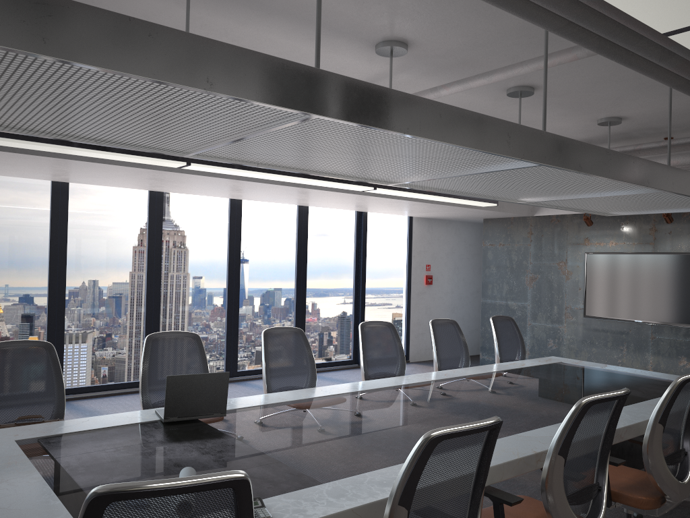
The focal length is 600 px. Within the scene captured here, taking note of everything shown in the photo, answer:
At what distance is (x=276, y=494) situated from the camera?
2.42 meters

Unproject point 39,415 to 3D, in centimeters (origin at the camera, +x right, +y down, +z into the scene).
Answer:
(-177, 91, 347)

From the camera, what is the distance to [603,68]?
4.91 metres

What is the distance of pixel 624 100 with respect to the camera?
229 inches

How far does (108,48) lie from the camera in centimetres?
194

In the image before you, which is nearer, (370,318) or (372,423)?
(372,423)

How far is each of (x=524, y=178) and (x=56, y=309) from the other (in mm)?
5548

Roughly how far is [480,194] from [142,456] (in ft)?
11.3

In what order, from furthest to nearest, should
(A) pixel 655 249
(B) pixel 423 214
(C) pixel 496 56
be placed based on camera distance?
(B) pixel 423 214 > (A) pixel 655 249 > (C) pixel 496 56

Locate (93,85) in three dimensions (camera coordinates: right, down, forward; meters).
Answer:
(-0.92, -0.63, 2.19)

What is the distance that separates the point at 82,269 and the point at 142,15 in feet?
13.1

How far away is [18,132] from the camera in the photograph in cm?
297

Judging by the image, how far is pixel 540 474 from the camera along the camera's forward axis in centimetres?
492

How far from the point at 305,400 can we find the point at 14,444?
1.77 metres

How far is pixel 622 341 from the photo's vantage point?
839cm

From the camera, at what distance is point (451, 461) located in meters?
2.17

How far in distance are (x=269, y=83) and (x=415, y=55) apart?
273 centimetres

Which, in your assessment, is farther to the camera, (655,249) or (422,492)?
(655,249)

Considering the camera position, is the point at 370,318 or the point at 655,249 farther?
the point at 370,318

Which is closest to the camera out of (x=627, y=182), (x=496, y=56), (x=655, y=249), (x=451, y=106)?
(x=451, y=106)

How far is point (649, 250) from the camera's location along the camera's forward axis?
26.7 ft

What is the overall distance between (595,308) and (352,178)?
5699mm

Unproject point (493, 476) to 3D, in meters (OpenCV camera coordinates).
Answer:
(0.70, 1.03, 2.83)
